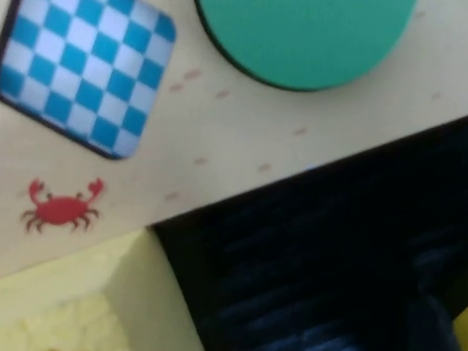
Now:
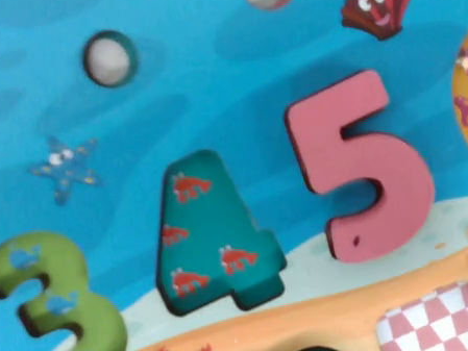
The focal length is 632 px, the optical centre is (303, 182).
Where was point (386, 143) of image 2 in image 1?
out of view
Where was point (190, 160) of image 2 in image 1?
out of view
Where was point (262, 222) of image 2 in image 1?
out of view
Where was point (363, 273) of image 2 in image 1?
out of view
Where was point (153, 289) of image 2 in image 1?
out of view
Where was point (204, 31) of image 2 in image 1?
out of view
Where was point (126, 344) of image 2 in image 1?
out of view
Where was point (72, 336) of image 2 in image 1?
out of view
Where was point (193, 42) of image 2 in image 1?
out of view
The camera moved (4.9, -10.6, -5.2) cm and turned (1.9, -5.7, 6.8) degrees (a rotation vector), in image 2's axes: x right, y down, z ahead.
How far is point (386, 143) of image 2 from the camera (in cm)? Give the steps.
Same point in image 1: out of view, so can't triangulate
Estimated depth ≈ 13.6 cm
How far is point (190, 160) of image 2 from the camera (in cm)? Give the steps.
Same point in image 1: out of view, so can't triangulate
Estimated depth ≈ 14.3 cm
